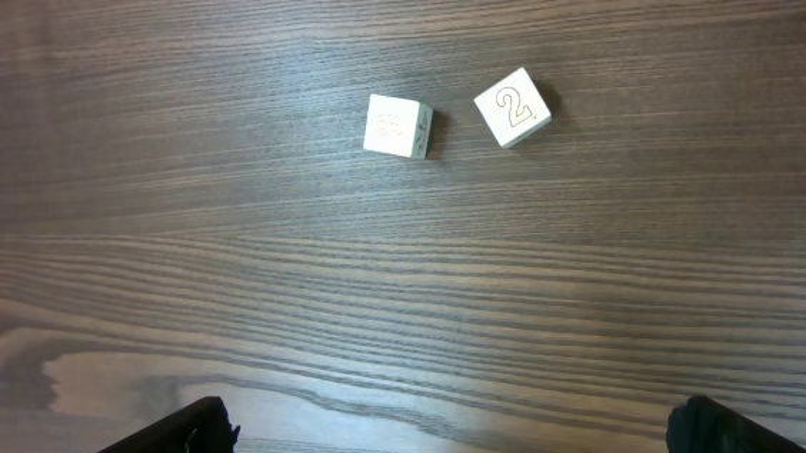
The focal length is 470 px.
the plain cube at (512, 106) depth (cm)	24.0
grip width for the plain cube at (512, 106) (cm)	2.9
